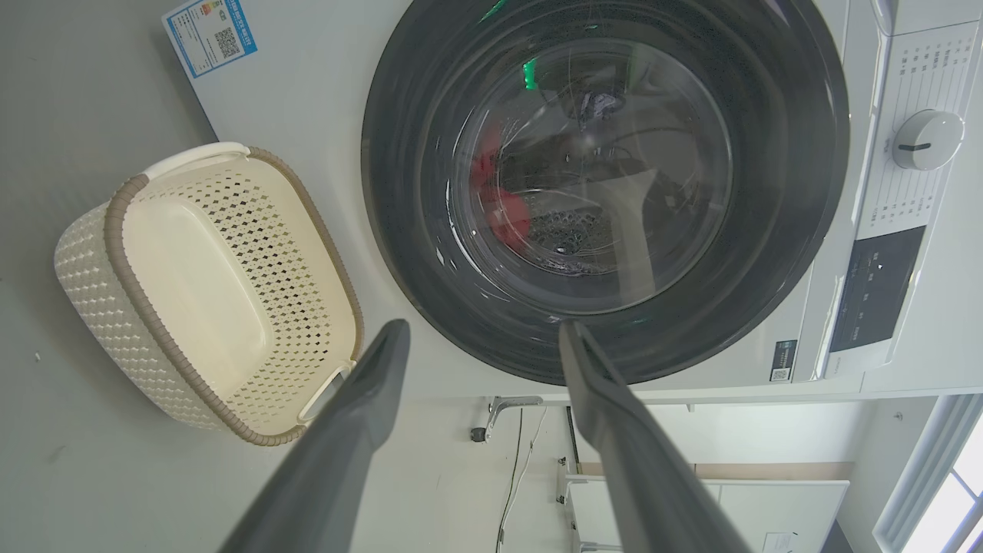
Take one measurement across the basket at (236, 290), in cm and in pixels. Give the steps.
Physical span ≈ 23.1 cm
Edge pixels: (126, 373), (324, 226)
Span in the image = sqrt((324 - 126)^2 + (373 - 226)^2) = 247 px
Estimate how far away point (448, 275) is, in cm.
45.2
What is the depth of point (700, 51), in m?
0.331
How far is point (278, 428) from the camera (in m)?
0.404
